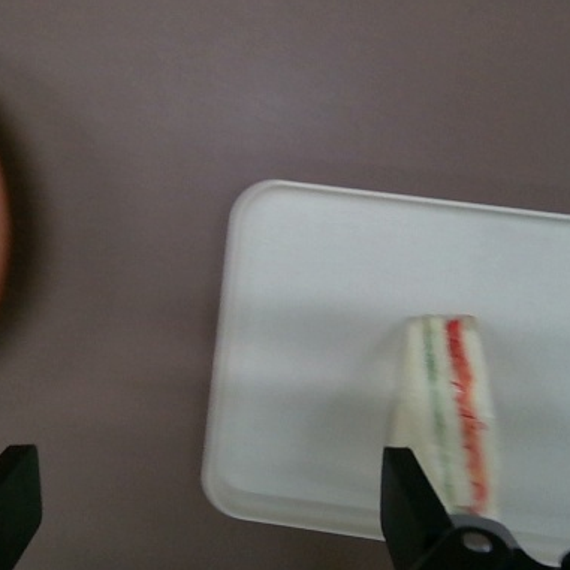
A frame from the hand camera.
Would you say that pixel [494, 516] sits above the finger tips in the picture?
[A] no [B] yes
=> [A] no
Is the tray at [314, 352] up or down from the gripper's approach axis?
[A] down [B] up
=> [A] down
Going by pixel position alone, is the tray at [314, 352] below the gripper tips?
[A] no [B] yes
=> [A] no
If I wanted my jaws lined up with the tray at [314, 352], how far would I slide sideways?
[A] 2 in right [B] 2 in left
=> [A] 2 in right
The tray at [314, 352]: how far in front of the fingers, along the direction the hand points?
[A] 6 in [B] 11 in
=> [B] 11 in
